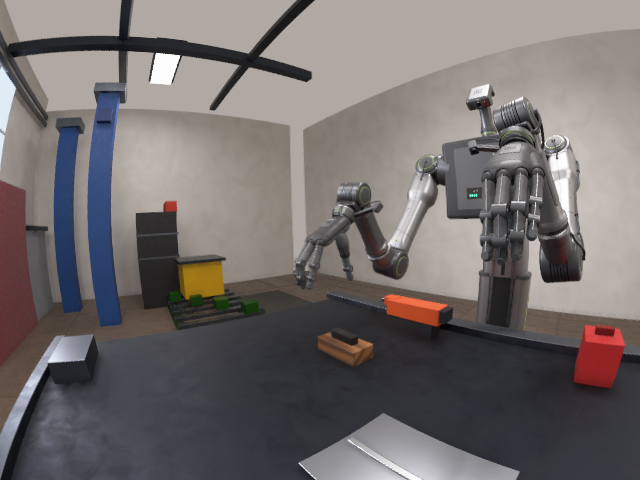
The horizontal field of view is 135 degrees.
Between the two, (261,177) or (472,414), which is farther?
(261,177)

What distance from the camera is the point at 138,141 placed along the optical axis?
4130 millimetres

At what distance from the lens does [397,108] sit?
423.9cm

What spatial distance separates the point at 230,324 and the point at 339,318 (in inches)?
15.41

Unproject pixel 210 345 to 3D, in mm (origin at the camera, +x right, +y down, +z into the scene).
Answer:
(-322, 311, 713)

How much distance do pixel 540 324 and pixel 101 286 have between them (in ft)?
17.09

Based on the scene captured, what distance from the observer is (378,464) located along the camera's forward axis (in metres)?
0.28

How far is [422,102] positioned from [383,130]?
0.93 metres

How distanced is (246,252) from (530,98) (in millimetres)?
5786

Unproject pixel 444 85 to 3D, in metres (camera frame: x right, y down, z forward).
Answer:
(1.947, -2.417, 3.454)

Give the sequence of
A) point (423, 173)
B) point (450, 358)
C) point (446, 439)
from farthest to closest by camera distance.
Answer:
point (423, 173), point (450, 358), point (446, 439)

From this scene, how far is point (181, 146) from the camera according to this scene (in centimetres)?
467.8

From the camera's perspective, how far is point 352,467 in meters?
0.28

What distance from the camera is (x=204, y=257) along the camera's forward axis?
354.9 cm

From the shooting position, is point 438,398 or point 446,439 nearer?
point 446,439

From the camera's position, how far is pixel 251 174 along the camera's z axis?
5653 mm

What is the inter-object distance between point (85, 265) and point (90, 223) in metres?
1.95

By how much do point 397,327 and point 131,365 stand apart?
799 millimetres

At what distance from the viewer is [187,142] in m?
4.75

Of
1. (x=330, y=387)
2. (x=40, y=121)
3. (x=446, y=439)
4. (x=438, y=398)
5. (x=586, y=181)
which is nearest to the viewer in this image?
(x=446, y=439)

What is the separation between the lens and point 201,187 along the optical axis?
4995mm

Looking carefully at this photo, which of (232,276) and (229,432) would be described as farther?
(232,276)

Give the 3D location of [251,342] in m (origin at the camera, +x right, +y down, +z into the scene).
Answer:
(-0.203, 0.304, 0.748)
